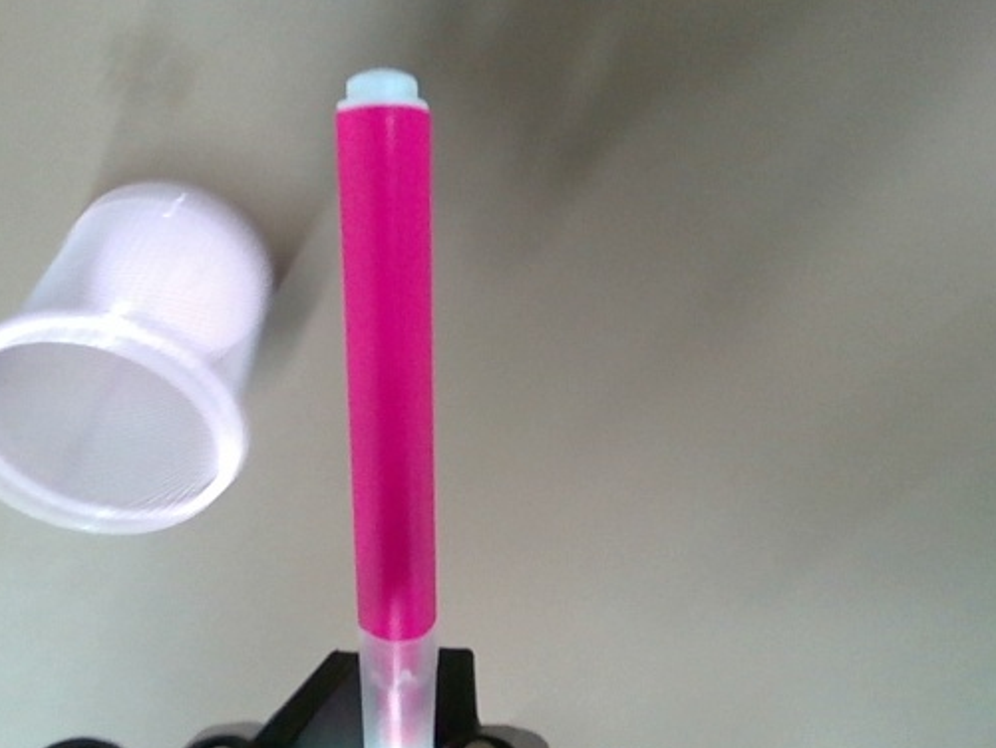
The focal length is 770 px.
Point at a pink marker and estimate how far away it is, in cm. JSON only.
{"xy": [382, 114], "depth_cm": 11.2}
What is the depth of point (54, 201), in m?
0.295
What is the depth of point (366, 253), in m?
0.119
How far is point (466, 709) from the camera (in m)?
0.134
